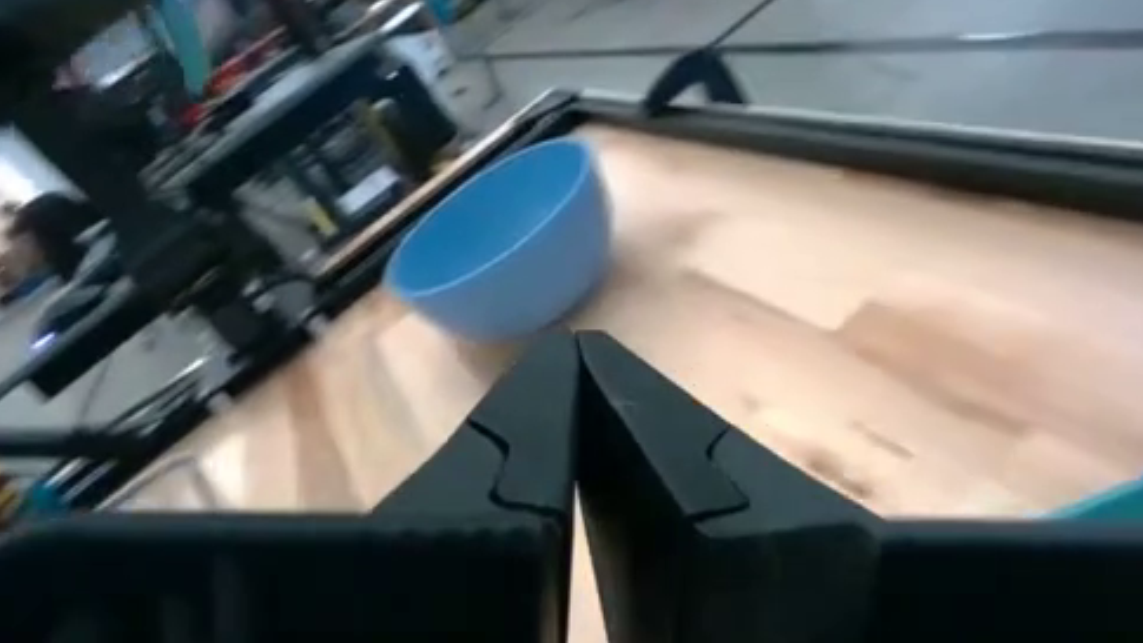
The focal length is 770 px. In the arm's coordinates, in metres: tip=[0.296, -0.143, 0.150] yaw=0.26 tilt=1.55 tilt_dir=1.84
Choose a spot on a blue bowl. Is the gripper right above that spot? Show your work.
Blue bowl: at (543, 234)
Where the gripper would land: below the image
Error right in the image ~ -0.045 m
Error up in the image ~ 0.280 m
Image right, in the arm's axes = (cos(yaw), sin(yaw)) = (cos(0.26), sin(0.26)) = (0.966, 0.257)
Image up, in the arm's axes = (-sin(yaw), cos(yaw)) = (-0.257, 0.966)
Move = error right * image right + error up * image up = -0.045 * (0.966, 0.257) + 0.280 * (-0.257, 0.966) = (-0.115, 0.259) m
Target = tip + move = (0.296, -0.143) + (-0.115, 0.259) = (0.181, 0.116) m
Length of the move = sqrt((-0.115)**2 + 0.259**2) = 0.283 m
Lined up (within 0.02 m)? 0.283 >= 0.02, so no
